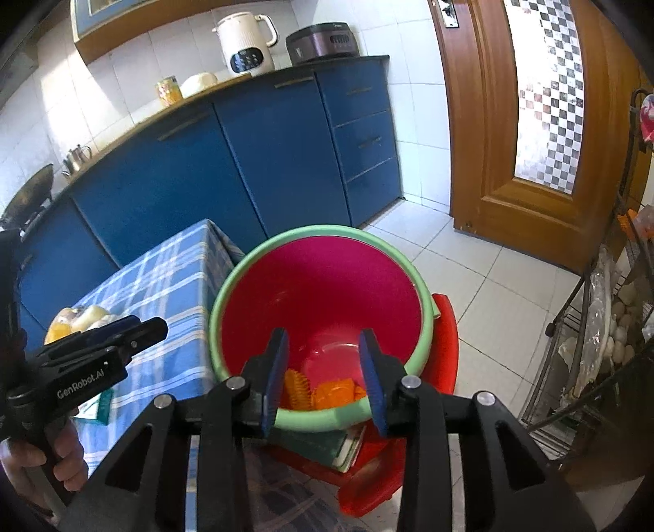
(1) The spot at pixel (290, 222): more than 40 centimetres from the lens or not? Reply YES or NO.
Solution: YES.
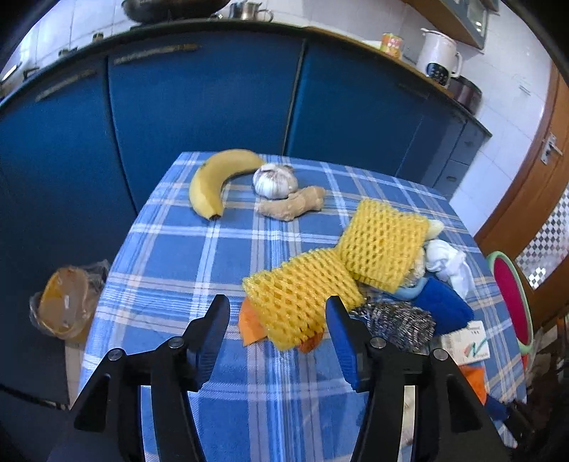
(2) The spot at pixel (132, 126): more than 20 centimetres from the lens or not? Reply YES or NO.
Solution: YES.
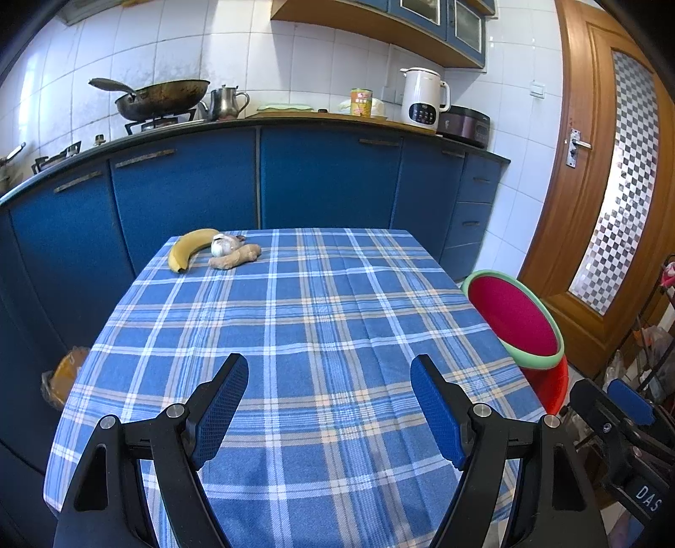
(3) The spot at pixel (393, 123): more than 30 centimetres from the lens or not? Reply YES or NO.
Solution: YES.
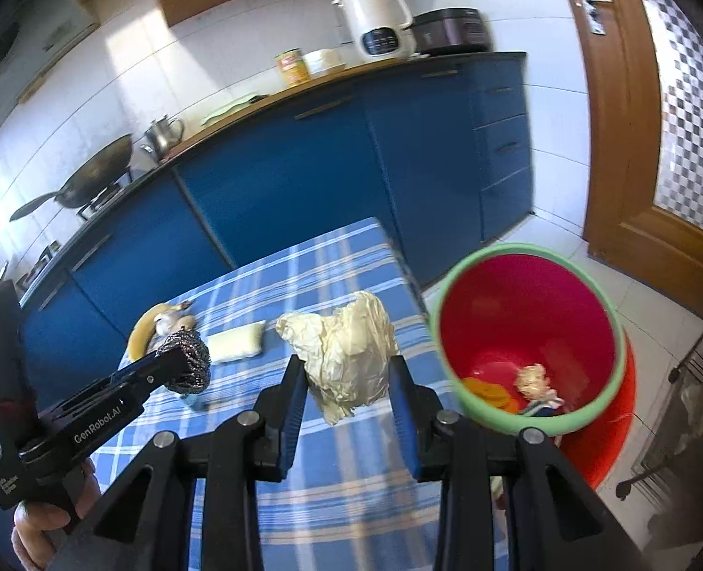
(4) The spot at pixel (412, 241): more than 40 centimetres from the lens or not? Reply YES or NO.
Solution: YES.
